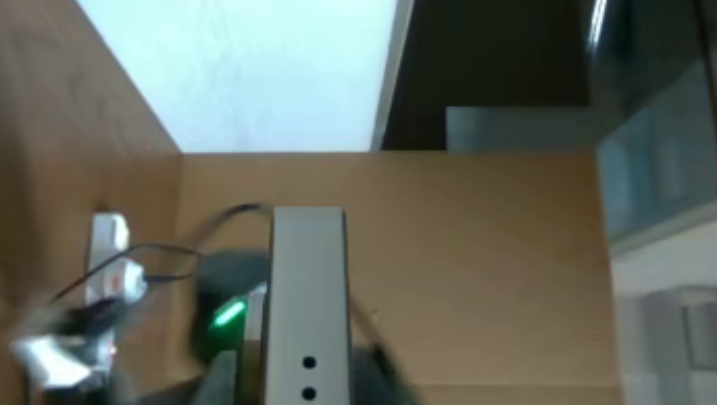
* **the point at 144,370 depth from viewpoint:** 1069 millimeters
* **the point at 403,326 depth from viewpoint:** 1192 millimeters
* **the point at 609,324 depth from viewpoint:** 1195 millimeters
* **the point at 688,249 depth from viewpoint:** 2549 millimeters
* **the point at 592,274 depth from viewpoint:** 1211 millimeters
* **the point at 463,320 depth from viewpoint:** 1196 millimeters
